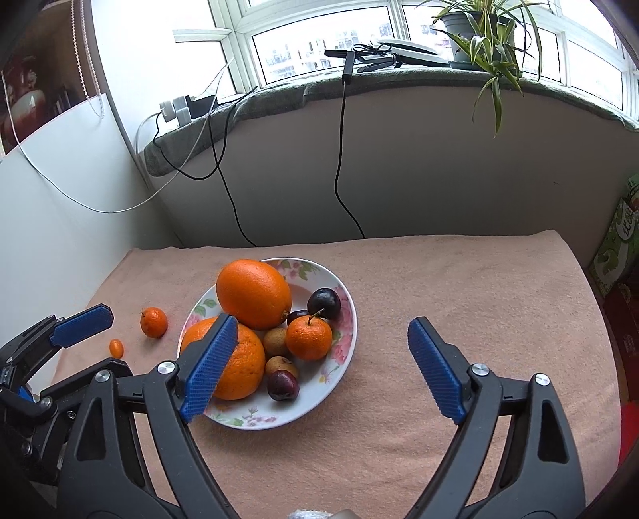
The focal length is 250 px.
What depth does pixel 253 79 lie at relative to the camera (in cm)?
91.2

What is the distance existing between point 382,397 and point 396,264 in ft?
0.480

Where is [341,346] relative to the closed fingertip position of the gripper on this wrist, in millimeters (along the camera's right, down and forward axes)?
(14, 37, 52)

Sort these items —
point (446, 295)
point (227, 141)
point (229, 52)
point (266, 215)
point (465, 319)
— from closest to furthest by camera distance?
point (465, 319) → point (446, 295) → point (227, 141) → point (266, 215) → point (229, 52)

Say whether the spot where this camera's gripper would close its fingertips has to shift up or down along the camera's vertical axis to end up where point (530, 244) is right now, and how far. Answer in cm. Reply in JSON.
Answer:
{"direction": "up", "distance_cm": 4.6}

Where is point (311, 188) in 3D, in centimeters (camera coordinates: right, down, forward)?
(-1.7, -11.1, 41.6)

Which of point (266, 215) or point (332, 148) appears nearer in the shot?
point (332, 148)

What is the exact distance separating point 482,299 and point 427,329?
155mm

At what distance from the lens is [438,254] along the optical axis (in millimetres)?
259

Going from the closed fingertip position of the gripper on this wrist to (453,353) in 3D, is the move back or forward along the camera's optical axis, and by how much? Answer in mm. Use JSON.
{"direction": "back", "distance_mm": 51}

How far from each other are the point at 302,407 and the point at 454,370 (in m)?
0.120

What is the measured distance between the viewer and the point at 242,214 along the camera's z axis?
0.484 meters

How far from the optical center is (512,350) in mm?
154

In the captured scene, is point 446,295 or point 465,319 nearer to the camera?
point 465,319

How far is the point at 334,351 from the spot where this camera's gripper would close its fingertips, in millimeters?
69

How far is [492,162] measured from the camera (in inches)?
12.25

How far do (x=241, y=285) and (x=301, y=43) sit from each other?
46.27 inches

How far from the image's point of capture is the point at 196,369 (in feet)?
0.233

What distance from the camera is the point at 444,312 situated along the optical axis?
0.675 ft

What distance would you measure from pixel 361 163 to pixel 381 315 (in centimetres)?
24.9

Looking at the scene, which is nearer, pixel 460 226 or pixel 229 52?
pixel 460 226

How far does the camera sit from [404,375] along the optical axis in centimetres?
17.4

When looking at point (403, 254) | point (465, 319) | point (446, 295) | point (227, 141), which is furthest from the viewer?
point (227, 141)

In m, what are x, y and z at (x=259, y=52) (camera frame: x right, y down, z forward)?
(-0.294, -0.952, 0.860)

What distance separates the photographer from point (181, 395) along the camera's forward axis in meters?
0.061

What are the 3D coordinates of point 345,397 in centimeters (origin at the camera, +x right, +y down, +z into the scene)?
(1.9, 11.6, 17.1)

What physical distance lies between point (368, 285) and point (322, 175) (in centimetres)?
22.3
